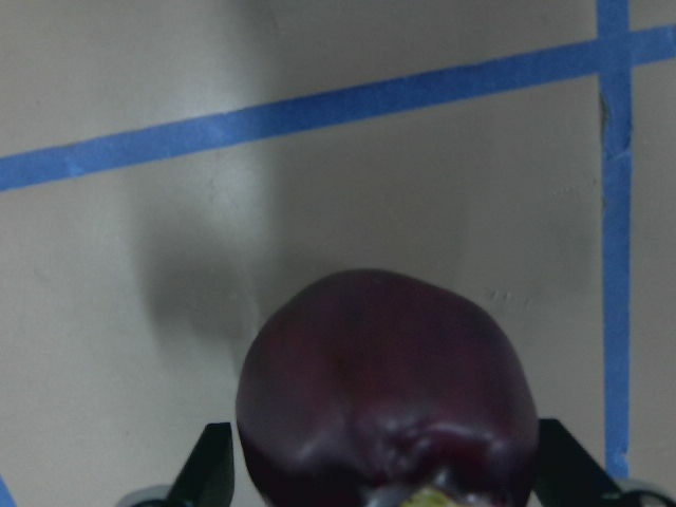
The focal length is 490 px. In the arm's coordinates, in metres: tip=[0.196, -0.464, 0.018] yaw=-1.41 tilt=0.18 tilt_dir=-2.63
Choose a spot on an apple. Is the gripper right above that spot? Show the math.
Apple: at (386, 392)
Going straight down, the gripper lands at: (370, 390)
Offset right in the image ≈ -0.002 m
Offset up in the image ≈ 0.036 m
Image right, in the arm's axes = (cos(yaw), sin(yaw)) = (cos(-1.41), sin(-1.41)) = (0.160, -0.987)
Image up, in the arm's axes = (-sin(yaw), cos(yaw)) = (0.987, 0.160)
Move = offset right × image right + offset up × image up = -0.002 × (0.160, -0.987) + 0.036 × (0.987, 0.160) = (0.035, 0.008) m
New position = tip + move = (0.196, -0.464) + (0.035, 0.008) = (0.231, -0.456) m
Length of the move = √(0.035² + 0.008²) = 0.036 m
Lined up (within 0.02 m)? 0.036 ≥ 0.02, so no
